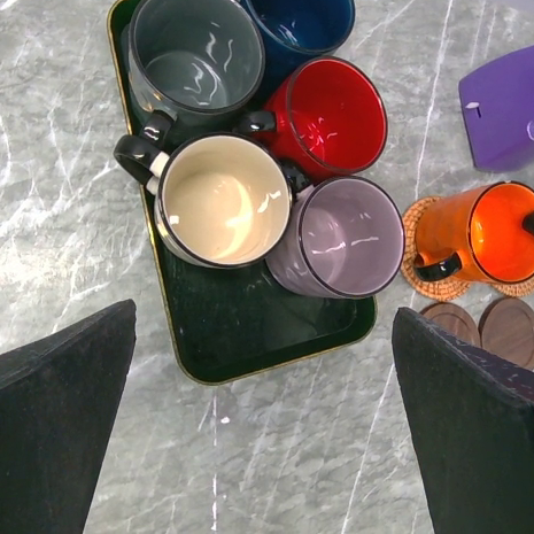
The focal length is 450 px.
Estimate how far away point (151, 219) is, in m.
0.343
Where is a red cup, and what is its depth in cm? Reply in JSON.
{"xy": [322, 121], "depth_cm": 38.3}
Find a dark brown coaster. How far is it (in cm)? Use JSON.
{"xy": [510, 332], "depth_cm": 48.5}
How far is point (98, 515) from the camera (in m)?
0.332
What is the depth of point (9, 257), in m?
0.325
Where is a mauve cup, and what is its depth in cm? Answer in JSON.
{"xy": [340, 249], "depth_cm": 41.0}
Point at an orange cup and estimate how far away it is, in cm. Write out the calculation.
Position in the image: (449, 240)
Edges: (416, 232), (527, 232)
Span in the image = 527 - 416 = 111 px
Physical span ≈ 9.7 cm
Depth = focal length · physical span / span in the image = 450 · 9.7 / 111 = 39.3 cm
